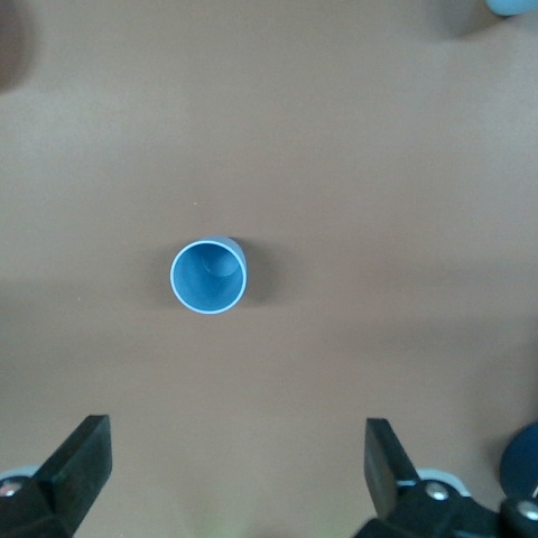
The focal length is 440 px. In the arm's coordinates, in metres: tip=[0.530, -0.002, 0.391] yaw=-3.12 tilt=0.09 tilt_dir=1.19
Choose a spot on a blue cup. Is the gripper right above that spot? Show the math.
Blue cup: pixel (209, 271)
Spot straight below the gripper: (269, 257)
Error right in the picture ≈ -0.074 m
Error up in the picture ≈ -0.014 m
Picture right, in the arm's axes = (cos(yaw), sin(yaw)) = (cos(-3.12), sin(-3.12)) = (-1.000, -0.022)
Picture up, in the arm's axes = (-sin(yaw), cos(yaw)) = (0.022, -1.000)
Move = error right × picture right + error up × picture up = -0.074 × (-1.000, -0.022) + (-0.014) × (0.022, -1.000) = (0.074, 0.016) m
Goal = tip + move = (0.530, -0.002) + (0.074, 0.016) = (0.604, 0.014) m
Distance to move = √(0.074² + 0.016²) = 0.076 m
Lined up (within 0.02 m)? 0.076 ≥ 0.02, so no
